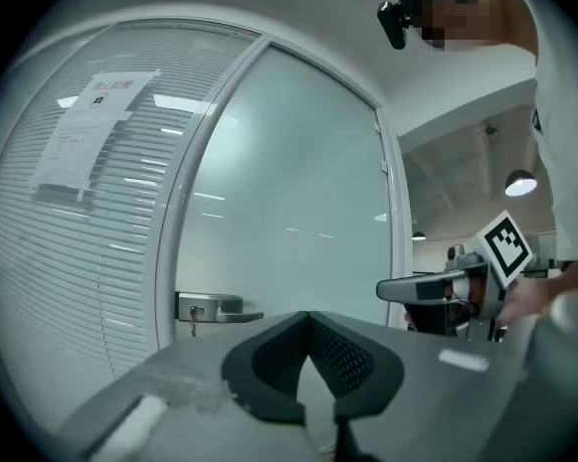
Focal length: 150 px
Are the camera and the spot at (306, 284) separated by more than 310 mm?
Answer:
yes
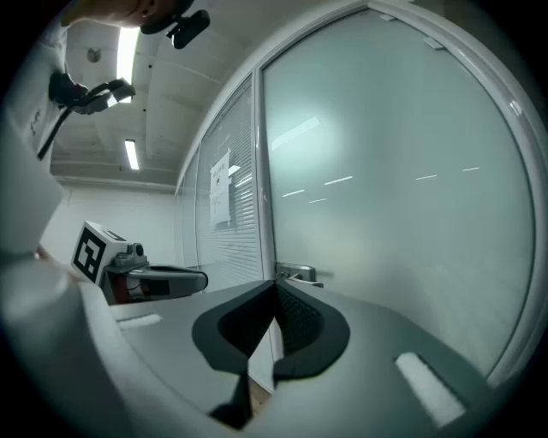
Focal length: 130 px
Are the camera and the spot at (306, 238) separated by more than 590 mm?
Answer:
no
